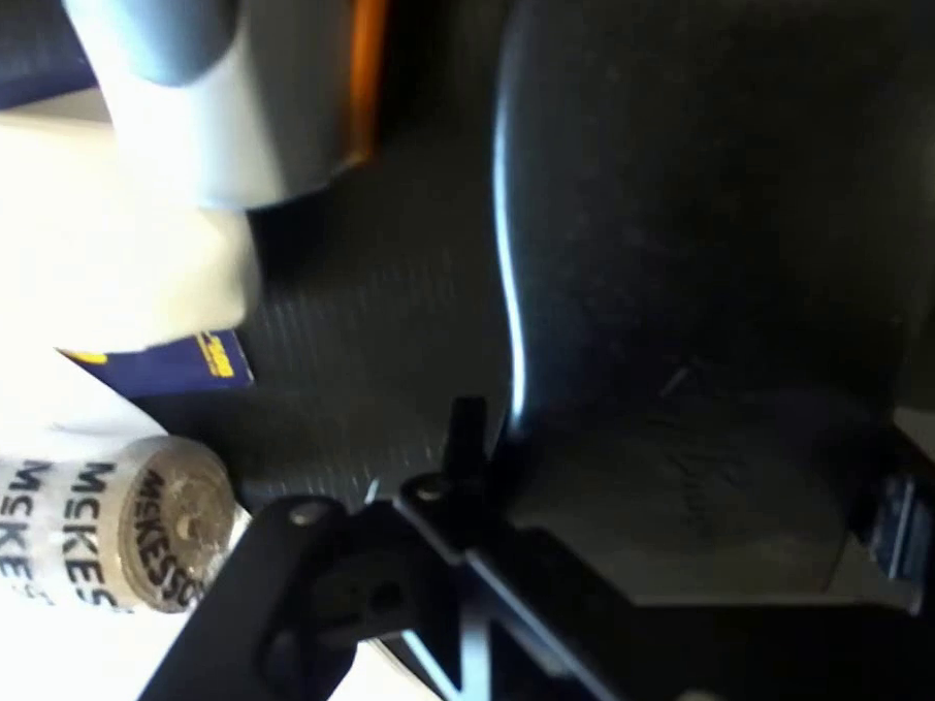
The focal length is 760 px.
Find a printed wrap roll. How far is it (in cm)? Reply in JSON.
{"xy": [99, 532], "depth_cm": 20.3}
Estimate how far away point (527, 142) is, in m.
0.116
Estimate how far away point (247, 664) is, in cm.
8.3
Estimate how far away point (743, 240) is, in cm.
11.9
